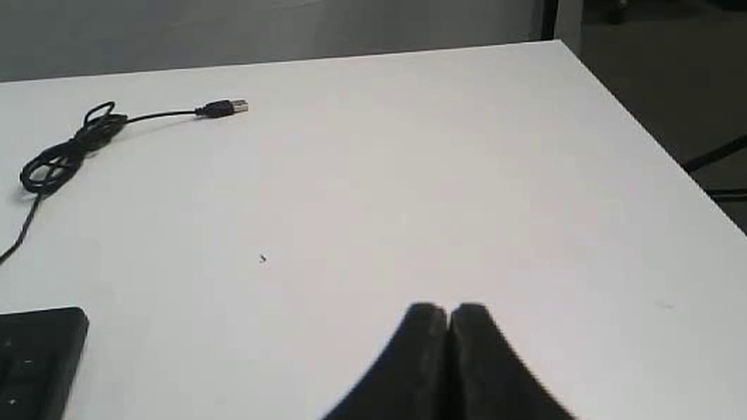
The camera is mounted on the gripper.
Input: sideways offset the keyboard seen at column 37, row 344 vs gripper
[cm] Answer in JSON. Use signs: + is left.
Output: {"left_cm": 18.0}
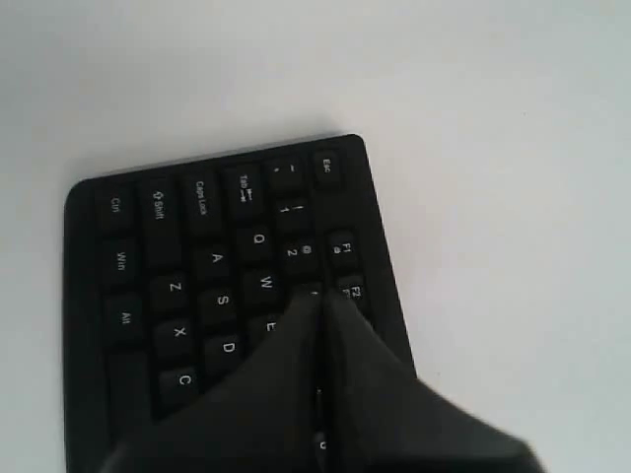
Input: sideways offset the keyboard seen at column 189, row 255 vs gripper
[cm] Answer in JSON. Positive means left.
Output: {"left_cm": 5.4}
